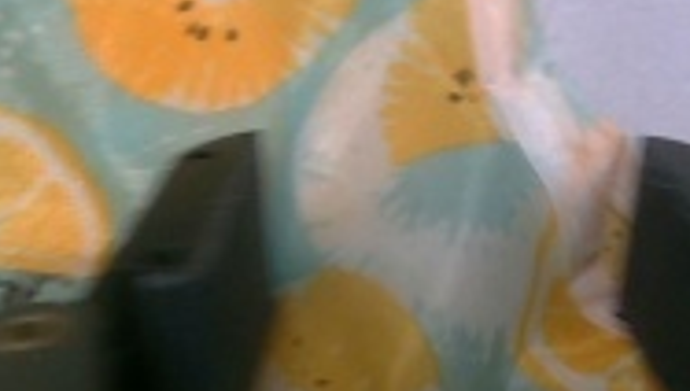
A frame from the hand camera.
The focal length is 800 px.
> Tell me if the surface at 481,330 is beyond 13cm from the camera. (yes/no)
no
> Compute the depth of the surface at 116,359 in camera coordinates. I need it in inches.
3.0in.
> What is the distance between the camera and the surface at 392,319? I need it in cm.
Approximately 8.7cm.
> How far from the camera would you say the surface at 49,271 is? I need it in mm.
Maybe 96mm.
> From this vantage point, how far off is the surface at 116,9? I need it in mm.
I'd estimate 120mm.
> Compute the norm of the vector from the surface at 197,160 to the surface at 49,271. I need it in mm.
The distance is about 22mm.
